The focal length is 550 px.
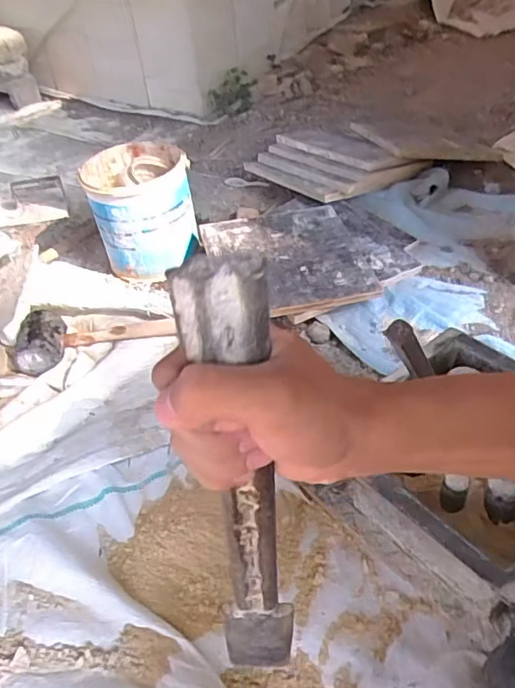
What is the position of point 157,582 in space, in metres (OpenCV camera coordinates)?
(-0.106, 0.253, 0.582)

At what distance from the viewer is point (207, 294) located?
201 millimetres

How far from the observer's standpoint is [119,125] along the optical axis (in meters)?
1.454

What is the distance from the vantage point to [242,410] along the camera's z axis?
0.693 feet

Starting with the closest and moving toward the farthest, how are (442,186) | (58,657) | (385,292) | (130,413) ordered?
(58,657), (130,413), (385,292), (442,186)

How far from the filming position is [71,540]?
0.633 meters

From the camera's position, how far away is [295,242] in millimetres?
922

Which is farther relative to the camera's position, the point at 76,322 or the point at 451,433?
the point at 76,322

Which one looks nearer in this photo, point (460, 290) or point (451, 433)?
point (451, 433)

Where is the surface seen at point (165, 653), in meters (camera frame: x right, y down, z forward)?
(-0.091, 0.304, 0.540)

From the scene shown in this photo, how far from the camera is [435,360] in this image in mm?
654

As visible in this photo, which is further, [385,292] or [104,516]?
[385,292]

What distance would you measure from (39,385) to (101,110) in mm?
997

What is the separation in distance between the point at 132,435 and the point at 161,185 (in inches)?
15.86

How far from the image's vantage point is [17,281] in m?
0.874

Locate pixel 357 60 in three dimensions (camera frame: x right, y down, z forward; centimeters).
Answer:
(32.7, -92.6, 179.4)

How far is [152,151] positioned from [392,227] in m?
0.451

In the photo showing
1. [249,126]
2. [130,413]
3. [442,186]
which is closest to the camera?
[130,413]

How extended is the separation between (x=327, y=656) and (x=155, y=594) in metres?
0.185

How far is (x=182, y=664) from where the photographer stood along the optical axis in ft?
1.726

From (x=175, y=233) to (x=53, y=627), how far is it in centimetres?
61.5

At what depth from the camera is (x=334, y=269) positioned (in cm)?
87.9

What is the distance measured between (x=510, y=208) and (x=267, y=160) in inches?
18.95
